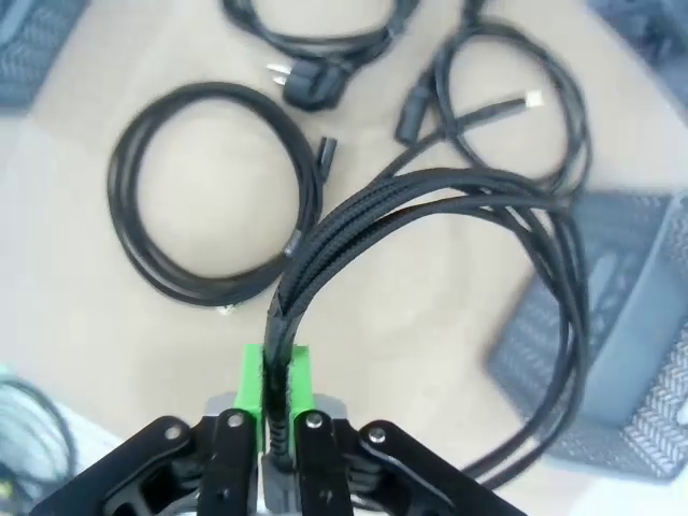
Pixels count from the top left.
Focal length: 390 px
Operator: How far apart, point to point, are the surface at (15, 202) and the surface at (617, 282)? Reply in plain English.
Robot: The estimated distance from the surface at (617, 282) to the surface at (15, 202) is 0.492 metres.
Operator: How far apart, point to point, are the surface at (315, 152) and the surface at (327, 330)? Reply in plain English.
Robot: The estimated distance from the surface at (327, 330) to the surface at (315, 152) is 0.143 metres.
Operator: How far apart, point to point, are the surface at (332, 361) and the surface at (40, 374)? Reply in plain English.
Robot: The estimated distance from the surface at (40, 374) to the surface at (332, 361) is 0.297 metres.
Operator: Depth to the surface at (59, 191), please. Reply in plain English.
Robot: The surface at (59, 191) lies at roughly 0.265 metres from the camera.
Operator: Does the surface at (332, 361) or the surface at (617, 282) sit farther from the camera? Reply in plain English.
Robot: Of the two, the surface at (332, 361) and the surface at (617, 282), the farther is the surface at (332, 361).
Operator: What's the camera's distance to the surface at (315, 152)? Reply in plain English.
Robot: The surface at (315, 152) appears at a camera distance of 0.288 metres.
